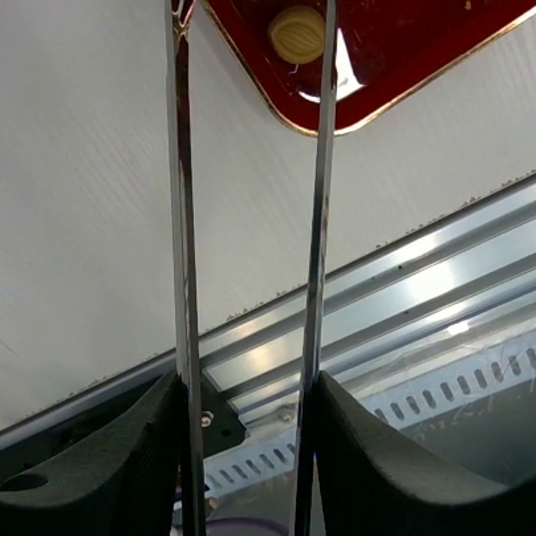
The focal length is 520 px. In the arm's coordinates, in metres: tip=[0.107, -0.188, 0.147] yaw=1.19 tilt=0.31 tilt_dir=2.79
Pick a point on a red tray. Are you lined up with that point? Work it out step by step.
Red tray: at (397, 45)
Going straight down, the gripper lands at: (251, 211)
Gap right in the image ~ 0.063 m
Gap up in the image ~ 0.078 m
Image right, in the arm's axes = (cos(yaw), sin(yaw)) = (cos(1.19), sin(1.19)) = (0.372, 0.928)
Image up, in the arm's axes = (-sin(yaw), cos(yaw)) = (-0.928, 0.372)
Move = gap right * image right + gap up * image up = 0.063 * (0.372, 0.928) + 0.078 * (-0.928, 0.372) = (-0.049, 0.087) m
Goal = tip + move = (0.107, -0.188) + (-0.049, 0.087) = (0.058, -0.101) m
Length of the move = sqrt((-0.049)**2 + 0.087**2) = 0.100 m
Lined up (within 0.02 m)? 0.100 >= 0.02, so no
